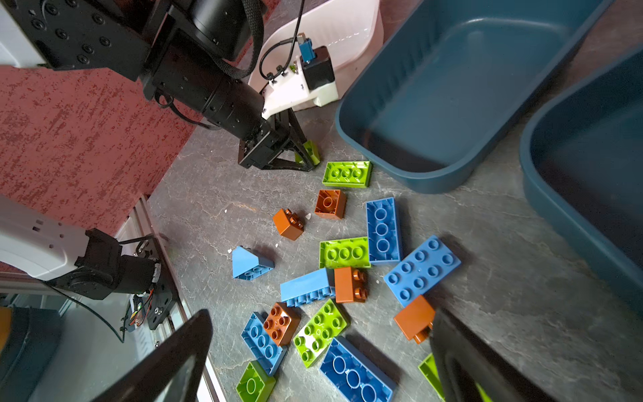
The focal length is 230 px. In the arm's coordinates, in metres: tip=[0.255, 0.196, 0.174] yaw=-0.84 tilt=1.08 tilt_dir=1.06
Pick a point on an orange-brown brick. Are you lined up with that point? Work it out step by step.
Orange-brown brick: at (414, 318)
Spot straight below the gripper: (400, 328)
Error right in the image ≈ 0.019 m
Error up in the image ≈ 0.006 m
Image right, in the arm's axes = (cos(yaw), sin(yaw)) = (cos(-0.84), sin(-0.84)) = (0.667, -0.745)
Image up, in the arm's axes = (-sin(yaw), cos(yaw)) = (0.745, 0.667)
Move = error right × image right + error up × image up = 0.019 × (0.667, -0.745) + 0.006 × (0.745, 0.667) = (0.017, -0.010) m
New position = tip + move = (0.255, 0.196) + (0.017, -0.010) = (0.272, 0.186) m
Length of the move = √(0.017² + (-0.010)²) = 0.01972 m
Lined up (within 0.02 m)? 0.01972 < 0.02, so yes
